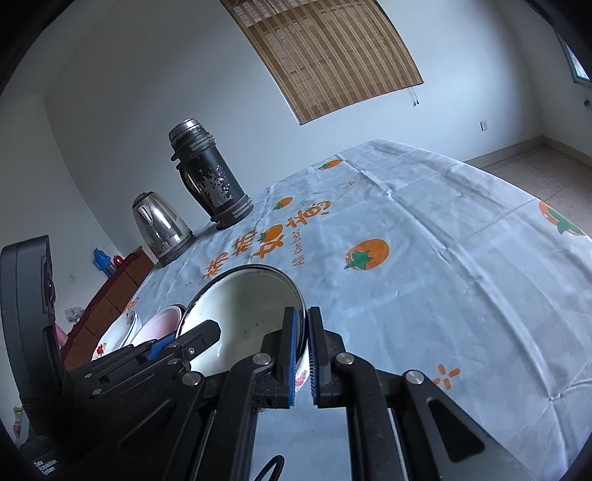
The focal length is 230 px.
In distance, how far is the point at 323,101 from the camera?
4.934 feet

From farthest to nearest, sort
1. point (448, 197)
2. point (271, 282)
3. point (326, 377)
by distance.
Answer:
point (448, 197) > point (271, 282) > point (326, 377)

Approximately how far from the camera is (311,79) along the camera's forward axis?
1400 mm

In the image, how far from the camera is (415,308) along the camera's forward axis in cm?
17.0

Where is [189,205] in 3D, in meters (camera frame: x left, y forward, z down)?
(1.035, 1.962, -0.466)

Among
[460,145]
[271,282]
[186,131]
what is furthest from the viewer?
[460,145]

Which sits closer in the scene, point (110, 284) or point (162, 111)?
point (162, 111)

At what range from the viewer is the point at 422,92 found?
1354 mm

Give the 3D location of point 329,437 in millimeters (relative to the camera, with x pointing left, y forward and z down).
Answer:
(-21, 117, 125)

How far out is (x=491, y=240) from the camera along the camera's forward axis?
170 mm

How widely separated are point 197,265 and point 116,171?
88.31 inches

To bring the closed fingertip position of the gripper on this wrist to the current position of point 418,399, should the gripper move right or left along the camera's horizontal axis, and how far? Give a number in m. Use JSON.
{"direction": "right", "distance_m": 0.037}

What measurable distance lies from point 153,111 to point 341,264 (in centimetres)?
220.3

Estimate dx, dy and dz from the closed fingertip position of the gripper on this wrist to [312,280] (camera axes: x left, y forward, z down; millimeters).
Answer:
(-15, 137, -6)

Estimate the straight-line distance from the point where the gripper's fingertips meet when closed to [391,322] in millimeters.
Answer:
89

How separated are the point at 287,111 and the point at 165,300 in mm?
1658

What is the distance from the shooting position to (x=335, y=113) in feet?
5.048

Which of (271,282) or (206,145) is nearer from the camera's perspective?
(271,282)

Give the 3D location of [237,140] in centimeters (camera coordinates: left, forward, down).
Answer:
(49.7, 164.7, -93.5)

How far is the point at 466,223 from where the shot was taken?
0.682 feet

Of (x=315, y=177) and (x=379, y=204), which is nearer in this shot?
(x=379, y=204)

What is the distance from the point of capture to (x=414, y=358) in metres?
0.137

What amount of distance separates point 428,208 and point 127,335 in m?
0.511

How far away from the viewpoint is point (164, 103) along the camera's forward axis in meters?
1.398

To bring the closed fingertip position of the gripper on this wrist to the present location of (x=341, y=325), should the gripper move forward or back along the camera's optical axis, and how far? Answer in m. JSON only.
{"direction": "forward", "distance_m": 0.066}

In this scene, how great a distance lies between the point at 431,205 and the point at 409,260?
0.361 feet

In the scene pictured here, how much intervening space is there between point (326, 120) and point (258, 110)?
543 millimetres
